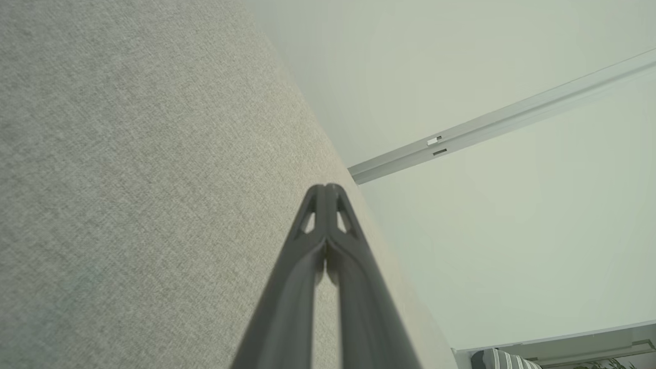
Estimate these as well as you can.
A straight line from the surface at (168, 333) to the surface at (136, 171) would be 3 in long.
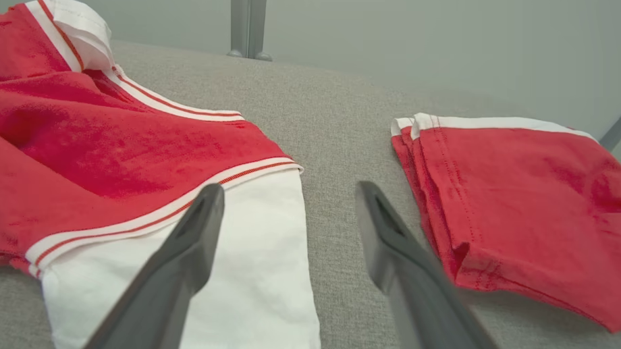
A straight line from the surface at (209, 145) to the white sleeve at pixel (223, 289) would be 4 in long.
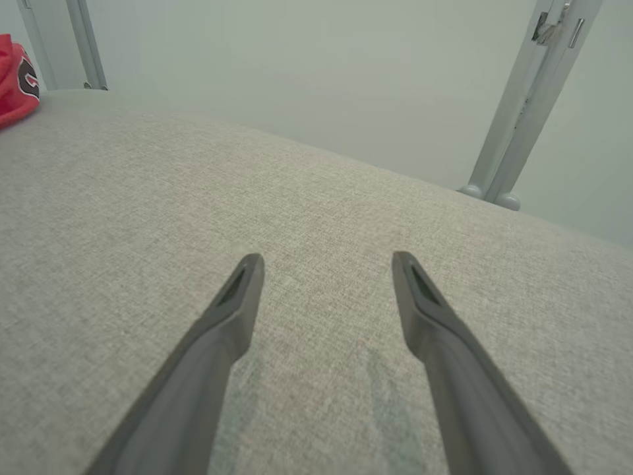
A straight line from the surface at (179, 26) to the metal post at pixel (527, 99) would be 25 in long.
